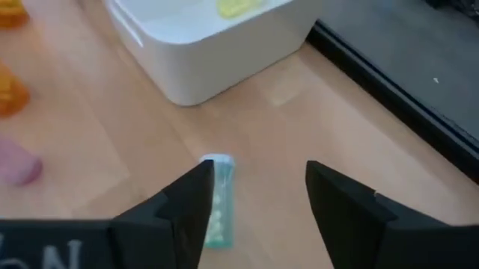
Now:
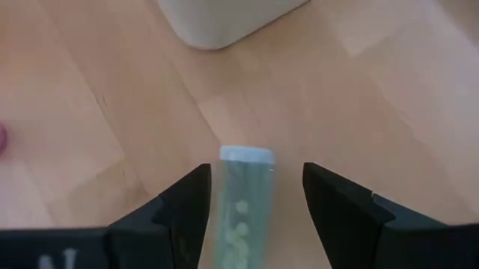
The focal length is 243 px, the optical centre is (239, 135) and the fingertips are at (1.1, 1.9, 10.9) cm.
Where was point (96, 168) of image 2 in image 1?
[108, 183]
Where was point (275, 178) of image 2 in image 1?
[236, 185]
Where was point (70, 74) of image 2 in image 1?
[90, 122]
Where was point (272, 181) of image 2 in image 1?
[234, 185]
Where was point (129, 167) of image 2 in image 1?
[134, 182]
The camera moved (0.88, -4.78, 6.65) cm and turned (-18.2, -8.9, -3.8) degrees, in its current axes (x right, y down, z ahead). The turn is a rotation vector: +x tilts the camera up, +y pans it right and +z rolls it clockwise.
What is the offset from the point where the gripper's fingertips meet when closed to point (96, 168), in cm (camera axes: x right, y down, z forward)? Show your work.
Match in image 1: (108, 183)
Lens distortion: small
With the camera's turn undone = (108, 183) rotated by (18.2, 8.9, 3.8) degrees = (154, 97)
Disparity in y = 97 - 168 = -71 px
Pixels from centre = 97 - 135 = -38 px
Depth = (focal length × move down - pixels from centre × move ahead) / disparity = (243 × (-4.78) - (-38) × 6.65) / (-71) = (-1161.54 - (-252.7)) / (-71) = -908.84 / (-71) = 12.8 cm
Right of the camera ≈ -7.7 cm
Down from the camera ≈ 1.8 cm
From the fingertips = (right, down, depth) - fingertips = (-7.7, 1.8, 12.8) - (1.1, 1.9, 10.9) = (-8.8, -0.1, 1.9) cm
Is that point where the fingertips would close? no
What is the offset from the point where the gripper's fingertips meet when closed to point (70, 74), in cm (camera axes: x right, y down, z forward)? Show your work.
Match in image 1: (90, 122)
Lens distortion: small
With the camera's turn undone = (90, 122) rotated by (18.2, 8.9, 3.8) degrees = (133, 36)
Disparity in x = 133 - 70 = 63 px
Pixels from centre = 133 - 239 = -106 px
Depth = (focal length × move right - pixels from centre × move ahead) / disparity = (243 × 0.88 - (-106) × 6.65) / 63 = (213.84 - (-704.9)) / 63 = 918.74 / 63 = 14.6 cm
Right of the camera ≈ -10.3 cm
Down from the camera ≈ -3.7 cm
From the fingertips = (right, down, depth) - fingertips = (-10.3, -3.7, 14.6) - (1.1, 1.9, 10.9) = (-11.4, -5.6, 3.7) cm
Is that point where the fingertips would close? no
